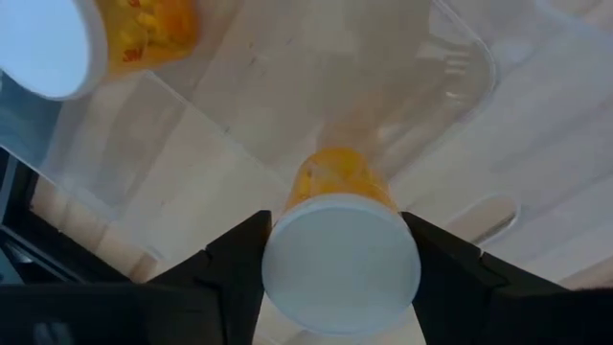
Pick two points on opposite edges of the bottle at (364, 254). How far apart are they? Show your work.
Actual span ≈ 4.1 cm
Endpoints: (281, 216), (419, 280)
Span in the image = √((419 - 281)² + (280 - 216)²) = 152 px
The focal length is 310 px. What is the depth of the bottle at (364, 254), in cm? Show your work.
Depth = focal length · actual span / span in the image = 310 · 4.1 / 152 = 8.4 cm
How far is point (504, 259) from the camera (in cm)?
17.5
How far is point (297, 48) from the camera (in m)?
0.146
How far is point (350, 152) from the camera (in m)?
0.150
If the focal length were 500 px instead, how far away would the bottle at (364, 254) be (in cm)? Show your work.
Depth = focal length · actual span / span in the image = 500 · 4.1 / 152 = 13.5 cm
